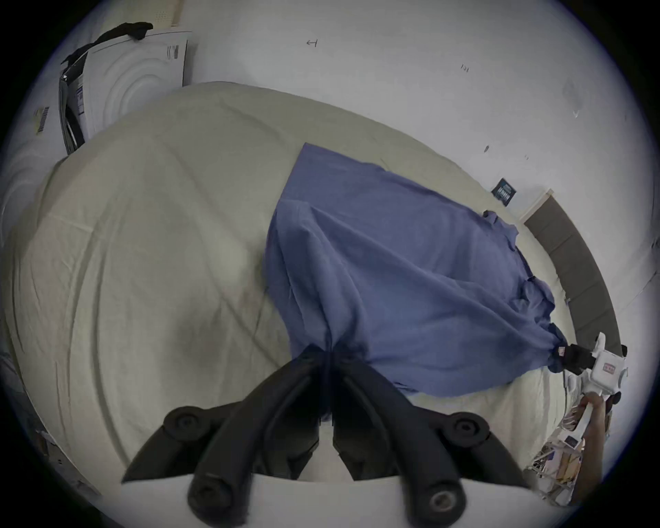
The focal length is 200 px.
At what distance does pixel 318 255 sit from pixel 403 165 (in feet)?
1.221

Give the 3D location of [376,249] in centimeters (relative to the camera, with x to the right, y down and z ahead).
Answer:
(4.0, -1.4, 16.7)

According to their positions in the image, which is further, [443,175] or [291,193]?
[443,175]

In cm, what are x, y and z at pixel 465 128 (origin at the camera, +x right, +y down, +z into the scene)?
(65.6, -66.5, 63.9)

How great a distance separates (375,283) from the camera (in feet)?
0.539

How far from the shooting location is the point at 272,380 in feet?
0.228

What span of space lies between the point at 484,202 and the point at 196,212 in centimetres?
79.3

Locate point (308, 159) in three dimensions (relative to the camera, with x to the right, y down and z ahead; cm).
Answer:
(-3.2, -15.3, 25.7)

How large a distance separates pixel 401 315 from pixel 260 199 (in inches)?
6.98

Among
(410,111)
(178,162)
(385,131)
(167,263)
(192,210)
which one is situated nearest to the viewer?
(167,263)

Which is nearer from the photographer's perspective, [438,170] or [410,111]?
[438,170]

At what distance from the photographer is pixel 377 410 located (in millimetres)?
54

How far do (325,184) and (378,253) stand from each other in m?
0.125

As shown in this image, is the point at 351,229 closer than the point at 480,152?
Yes

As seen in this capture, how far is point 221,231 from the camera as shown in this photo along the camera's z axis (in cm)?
15.5

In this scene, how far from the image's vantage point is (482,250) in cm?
28.7

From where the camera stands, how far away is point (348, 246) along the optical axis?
6.66 inches

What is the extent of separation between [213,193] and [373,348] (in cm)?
21.2

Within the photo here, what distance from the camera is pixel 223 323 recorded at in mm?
120

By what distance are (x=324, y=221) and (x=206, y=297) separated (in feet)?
0.383

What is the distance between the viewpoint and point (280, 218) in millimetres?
159

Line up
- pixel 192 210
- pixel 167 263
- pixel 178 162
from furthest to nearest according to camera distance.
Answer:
pixel 178 162, pixel 192 210, pixel 167 263

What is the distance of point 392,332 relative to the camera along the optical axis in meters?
0.146
